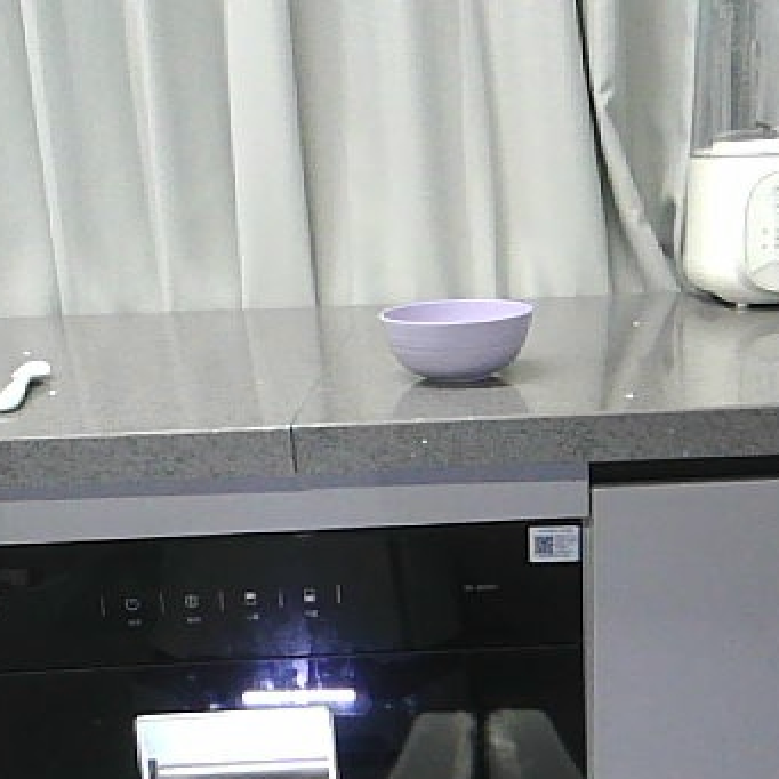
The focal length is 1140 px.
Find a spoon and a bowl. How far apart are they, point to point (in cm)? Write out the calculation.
Spoon: pixel (35, 371), depth ≈ 105.0 cm
Bowl: pixel (446, 341), depth ≈ 93.5 cm
Gap in the image plane ≈ 38.0 cm
Depth gap = 105.0 - 93.5 = 11.5 cm
Total distance = √(gap in the image plane² + depth gap²) = √(38.0² + 11.5²) = 39.7 cm
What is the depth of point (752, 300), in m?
1.295
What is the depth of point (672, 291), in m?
1.470
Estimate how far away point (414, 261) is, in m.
1.465
